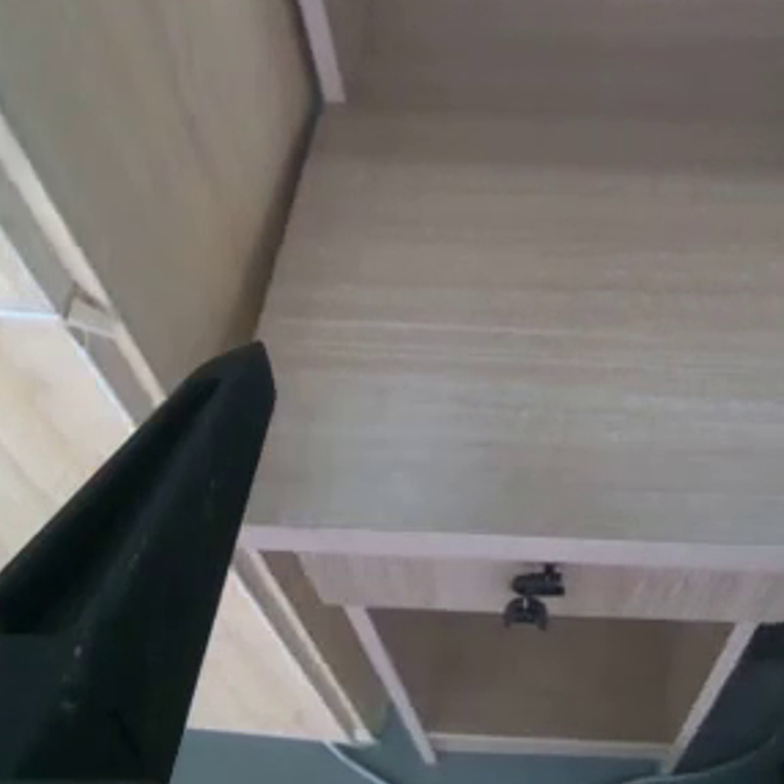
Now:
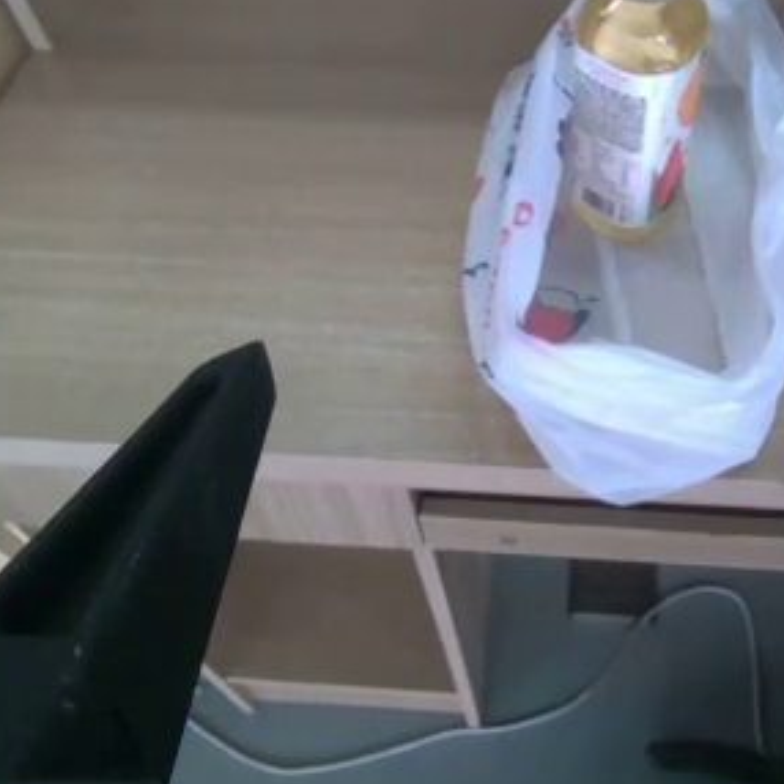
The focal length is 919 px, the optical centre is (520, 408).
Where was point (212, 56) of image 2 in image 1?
[515, 107]
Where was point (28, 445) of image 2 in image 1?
[450, 540]
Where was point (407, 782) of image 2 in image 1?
out of view
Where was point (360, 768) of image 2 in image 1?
out of view
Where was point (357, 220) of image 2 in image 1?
[725, 286]
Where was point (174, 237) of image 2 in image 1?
[539, 306]
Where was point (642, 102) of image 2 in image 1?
out of view
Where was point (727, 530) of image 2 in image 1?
out of view
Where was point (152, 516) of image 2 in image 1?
on the gripper
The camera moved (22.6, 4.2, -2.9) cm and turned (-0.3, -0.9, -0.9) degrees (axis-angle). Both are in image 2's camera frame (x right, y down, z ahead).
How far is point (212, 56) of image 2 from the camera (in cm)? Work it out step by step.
Match in image 1: (515, 107)
Lens distortion: small
Corrected for the turn = (515, 107) rotated by (0.3, 0.9, 0.9) degrees = (534, 102)
Shift in x = 534 - 212 = 322 px
Pixels from centre = 534 - 520 = 14 px
Depth = (focal length · move right - pixels from centre · move ahead) / shift = (919 · 22.6 - 14 · (-2.9)) / 322 = (20769.4 - (-40.6)) / 322 = 20810 / 322 = 64.6 cm
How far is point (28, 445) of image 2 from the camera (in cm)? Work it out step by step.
Match in image 1: (450, 540)
Lens distortion: small
Corrected for the turn = (450, 540) rotated by (0.3, 0.9, 0.9) degrees = (463, 534)
Shift in x = 463 - 28 = 435 px
Pixels from centre = 463 - 520 = -57 px
Depth = (focal length · move right - pixels from centre · move ahead) / shift = (919 · 22.6 - (-57) · (-2.9)) / 435 = (20769.4 - 165.3) / 435 = 20604.1 / 435 = 47.4 cm
